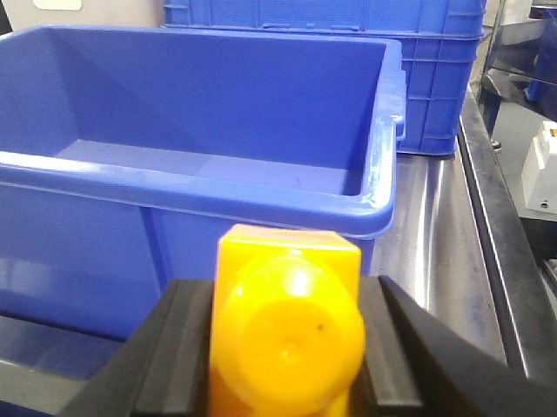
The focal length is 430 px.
From the viewpoint of this photo, point x=407, y=164 is 60.2 cm away.
From the viewpoint of this photo, point x=180, y=46 is 54.0 cm away.
From the viewpoint of this photo, point x=473, y=389 is 7.1 cm away.
From the viewpoint of this photo, point x=231, y=405 is 8.3 cm away.
From the viewpoint of this photo, point x=298, y=404 is 7.7 cm away.
From the viewpoint of this photo, point x=546, y=317 is 34.4 cm away.
Point x=247, y=340 and point x=546, y=317 sit about 35.3 cm from each other.
